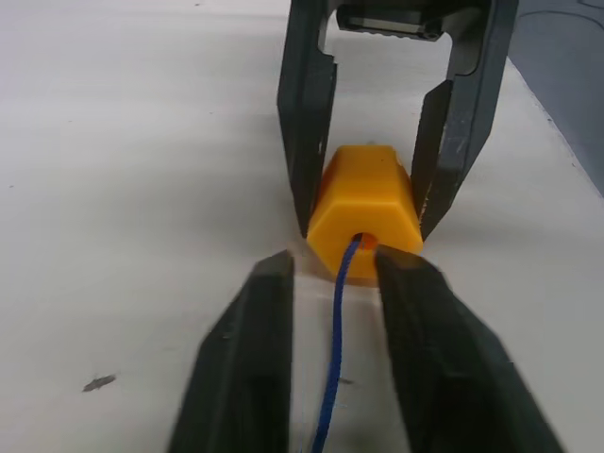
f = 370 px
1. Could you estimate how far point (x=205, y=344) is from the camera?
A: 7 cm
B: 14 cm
A
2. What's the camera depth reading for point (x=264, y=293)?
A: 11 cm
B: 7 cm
B
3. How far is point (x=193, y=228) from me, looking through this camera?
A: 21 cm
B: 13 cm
B
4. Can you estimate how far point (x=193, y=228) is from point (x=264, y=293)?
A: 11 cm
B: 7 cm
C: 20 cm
B
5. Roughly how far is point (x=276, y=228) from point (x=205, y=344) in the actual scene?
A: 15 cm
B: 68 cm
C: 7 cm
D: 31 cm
C
